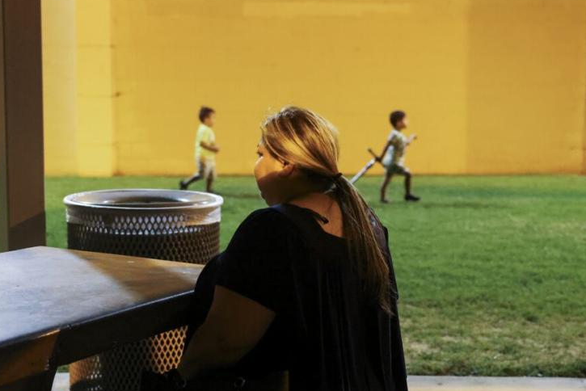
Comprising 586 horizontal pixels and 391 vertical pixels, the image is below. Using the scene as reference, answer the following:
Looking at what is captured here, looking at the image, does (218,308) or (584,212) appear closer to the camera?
(218,308)

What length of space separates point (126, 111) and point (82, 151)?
94cm

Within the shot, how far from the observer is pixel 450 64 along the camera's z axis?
15.3 meters

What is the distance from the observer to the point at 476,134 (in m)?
15.5

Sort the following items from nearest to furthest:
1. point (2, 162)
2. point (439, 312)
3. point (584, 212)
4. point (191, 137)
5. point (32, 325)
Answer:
point (32, 325), point (2, 162), point (439, 312), point (584, 212), point (191, 137)

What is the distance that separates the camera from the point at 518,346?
5.62 meters

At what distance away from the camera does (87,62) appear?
14658 millimetres

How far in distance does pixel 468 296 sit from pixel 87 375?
3.48m

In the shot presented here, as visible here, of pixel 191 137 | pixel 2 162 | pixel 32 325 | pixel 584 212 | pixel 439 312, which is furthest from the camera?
pixel 191 137

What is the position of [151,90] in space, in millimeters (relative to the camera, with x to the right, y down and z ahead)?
(-2142, -1595, 15125)

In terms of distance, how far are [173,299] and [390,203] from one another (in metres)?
9.34

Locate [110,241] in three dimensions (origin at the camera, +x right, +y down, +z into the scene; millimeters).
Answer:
(-779, 199, 4238)

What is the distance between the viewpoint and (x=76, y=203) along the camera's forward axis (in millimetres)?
4338

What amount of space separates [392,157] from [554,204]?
6.71 ft

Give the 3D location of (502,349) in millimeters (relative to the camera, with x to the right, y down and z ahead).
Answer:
(1182, 869, 5535)

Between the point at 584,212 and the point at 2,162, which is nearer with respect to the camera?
the point at 2,162

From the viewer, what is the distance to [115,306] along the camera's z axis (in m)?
2.67

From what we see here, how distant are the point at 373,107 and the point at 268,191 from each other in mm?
12785

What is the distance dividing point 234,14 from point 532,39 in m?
4.62

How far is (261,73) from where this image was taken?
15220 millimetres

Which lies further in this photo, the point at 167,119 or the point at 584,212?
the point at 167,119

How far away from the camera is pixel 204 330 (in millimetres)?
2569

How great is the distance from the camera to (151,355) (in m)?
4.11
